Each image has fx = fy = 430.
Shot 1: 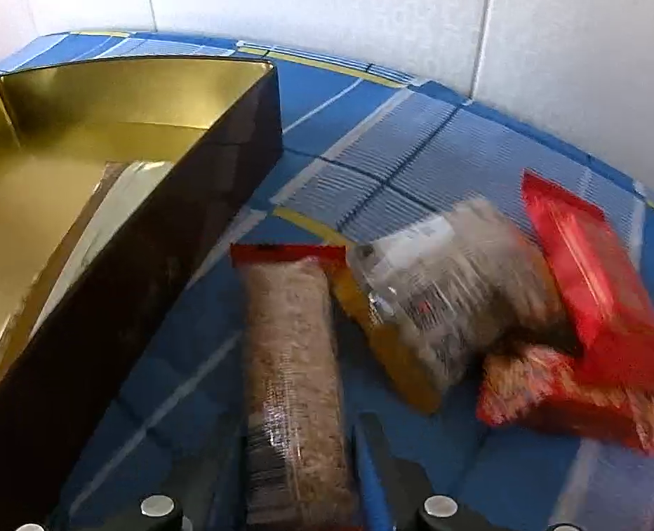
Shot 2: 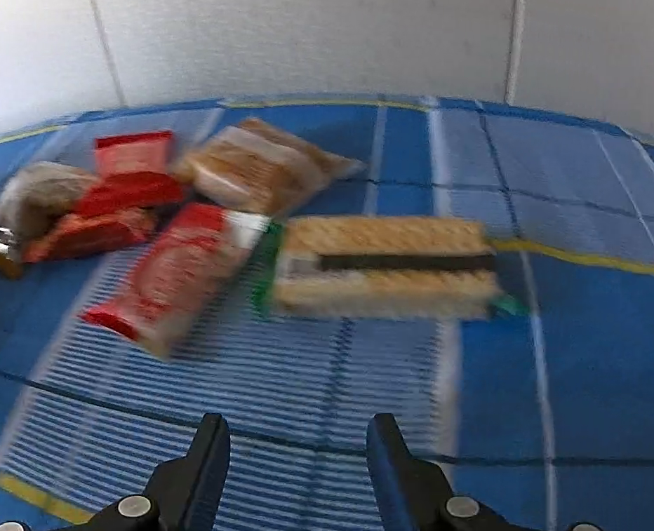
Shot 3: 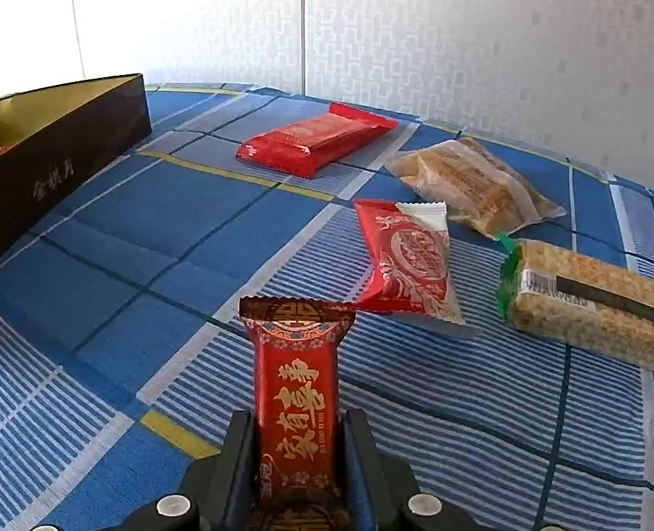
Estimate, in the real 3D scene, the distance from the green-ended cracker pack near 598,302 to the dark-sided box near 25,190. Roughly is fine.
About 30 cm apart.
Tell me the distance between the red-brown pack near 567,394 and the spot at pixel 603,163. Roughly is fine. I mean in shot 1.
My estimate is 20 cm.
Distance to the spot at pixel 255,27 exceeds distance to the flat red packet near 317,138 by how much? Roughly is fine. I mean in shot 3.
15 cm behind.
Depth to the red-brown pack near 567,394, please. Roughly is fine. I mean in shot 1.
Estimated at 12 cm.
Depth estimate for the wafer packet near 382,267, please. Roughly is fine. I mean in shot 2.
The camera is 17 cm from the wafer packet near 382,267.
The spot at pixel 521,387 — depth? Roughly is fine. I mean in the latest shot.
Roughly 14 cm.
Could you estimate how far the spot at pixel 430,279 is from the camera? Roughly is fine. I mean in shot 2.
16 cm or so.
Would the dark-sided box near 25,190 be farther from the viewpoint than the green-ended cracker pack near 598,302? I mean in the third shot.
Yes
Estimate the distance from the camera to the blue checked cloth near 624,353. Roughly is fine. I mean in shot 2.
I'd say 15 cm.
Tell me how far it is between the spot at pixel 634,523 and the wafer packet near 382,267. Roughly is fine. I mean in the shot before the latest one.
14 cm
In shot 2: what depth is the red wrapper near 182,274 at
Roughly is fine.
Depth: 18 cm.
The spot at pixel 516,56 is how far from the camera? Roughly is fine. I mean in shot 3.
I'd estimate 33 cm.
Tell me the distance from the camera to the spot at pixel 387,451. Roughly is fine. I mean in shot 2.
Somewhere near 9 cm.
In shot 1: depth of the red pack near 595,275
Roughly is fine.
The depth is 15 cm.
